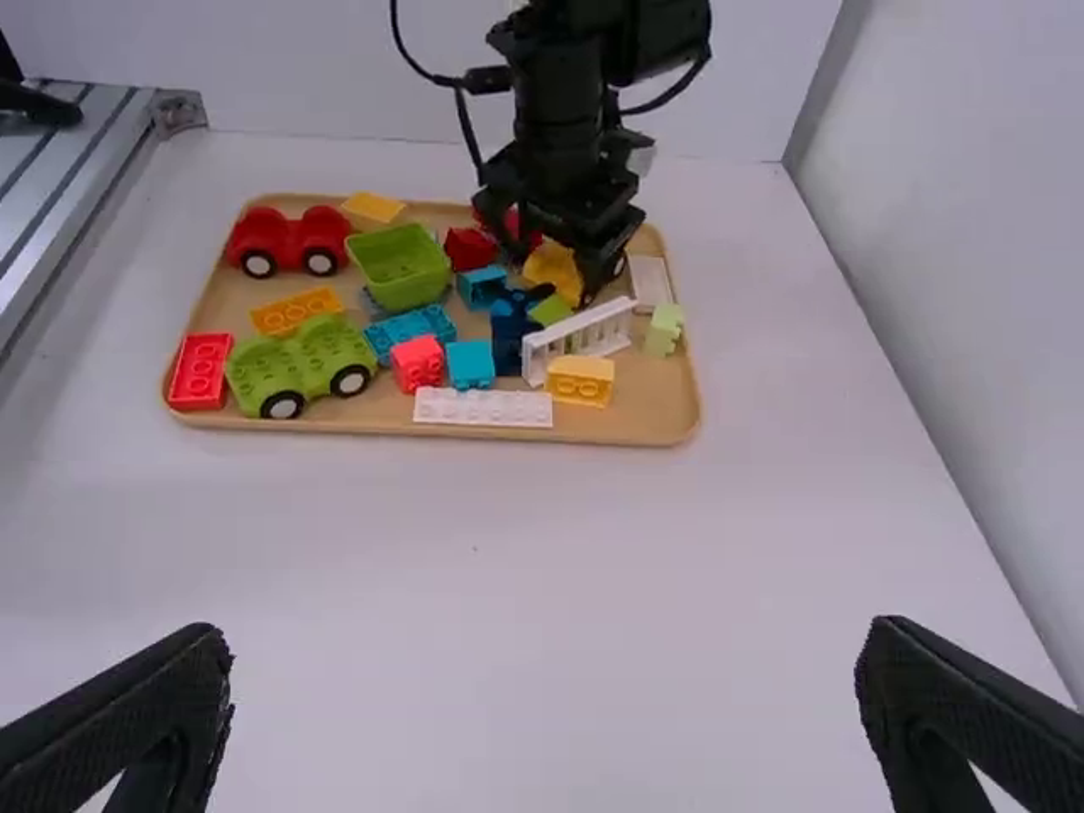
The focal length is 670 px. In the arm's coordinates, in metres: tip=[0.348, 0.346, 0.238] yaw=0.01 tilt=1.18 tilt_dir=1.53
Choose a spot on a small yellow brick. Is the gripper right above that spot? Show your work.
Small yellow brick: at (580, 381)
Where the gripper would land: below the picture
Offset right in the picture ≈ 0.052 m
Offset up in the picture ≈ 0.296 m
Picture right, in the arm's axes = (cos(yaw), sin(yaw)) = (cos(0.01), sin(0.01)) = (1.000, 0.010)
Picture up, in the arm's axes = (-sin(yaw), cos(yaw)) = (-0.010, 1.000)
Move = offset right × picture right + offset up × picture up = 0.052 × (1.000, 0.010) + 0.296 × (-0.010, 1.000) = (0.049, 0.297) m
New position = tip + move = (0.348, 0.346) + (0.049, 0.297) = (0.397, 0.643) m
Distance to move = √(0.049² + 0.297²) = 0.301 m
Lined up (within 0.02 m)? 0.301 ≥ 0.02, so no
